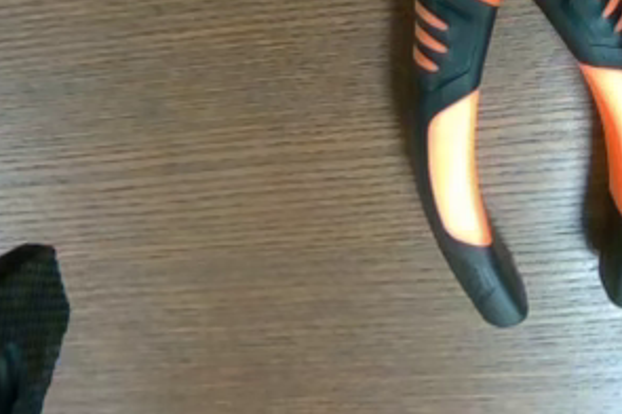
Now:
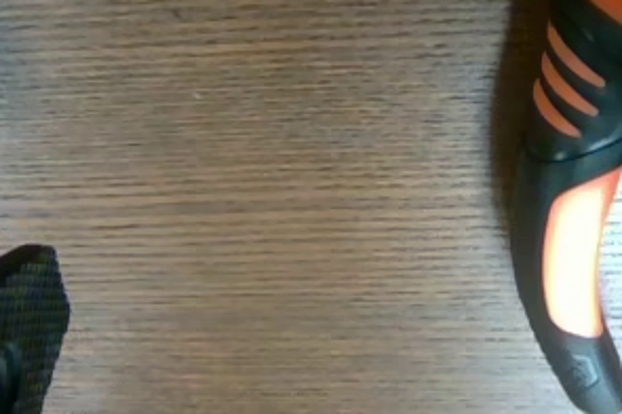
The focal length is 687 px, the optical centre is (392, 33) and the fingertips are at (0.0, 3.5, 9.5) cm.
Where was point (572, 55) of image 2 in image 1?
[425, 11]
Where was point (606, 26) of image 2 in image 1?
out of view
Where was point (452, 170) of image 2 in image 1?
[370, 124]
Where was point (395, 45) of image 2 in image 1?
[315, 24]
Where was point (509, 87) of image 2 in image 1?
[400, 52]
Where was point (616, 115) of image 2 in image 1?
[464, 52]
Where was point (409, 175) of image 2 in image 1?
[338, 130]
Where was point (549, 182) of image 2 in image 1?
[427, 111]
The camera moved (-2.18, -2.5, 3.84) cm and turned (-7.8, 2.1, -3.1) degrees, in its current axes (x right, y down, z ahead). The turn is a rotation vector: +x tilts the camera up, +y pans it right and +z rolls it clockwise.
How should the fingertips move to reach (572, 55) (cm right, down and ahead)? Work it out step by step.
Same point in image 1: (425, 11)
Lens distortion: small
With the camera's turn undone = (425, 11) rotated by (7.8, -2.1, 3.1) degrees = (404, -82)
Disparity in x = 404 - 572 = -168 px
Pixels from centre = 404 - 392 = 12 px
Depth = (focal length * move right - pixels from centre * move ahead) / disparity = (687 * (-2.18) - 12 * 3.84) / (-168) = (-1497.66 - 46.08) / (-168) = -1543.74 / (-168) = 9.2 cm
Right of the camera = (x - centre x) * depth / focal length = (572 - 392) * 9.2 / 687 = 2.4 cm
Down from the camera = (y - centre y) * depth / focal length = (55 - 33) * 9.2 / 687 = 0.3 cm
Offset = (right, down, depth) - fingertips = (2.4, 0.3, 9.2) - (0.0, 3.5, 9.5) = (2.4, -3.2, -0.3) cm
Is that point where the fingertips would close? no
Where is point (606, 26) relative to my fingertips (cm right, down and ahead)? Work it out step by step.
Same point in image 1: out of view, so can't triangulate
Estimated depth ~ 8.8 cm
Right of the camera = (x - centre x) * depth / focal length = (606 - 392) * 8.8 / 687 = 2.7 cm
Down from the camera = (y - centre y) * depth / focal length = (26 - 33) * 8.8 / 687 = -0.1 cm
Offset = (right, down, depth) - fingertips = (2.7, -0.1, 8.8) - (0.0, 3.5, 9.5) = (2.7, -3.6, -0.7) cm
Is that point where the fingertips would close? no
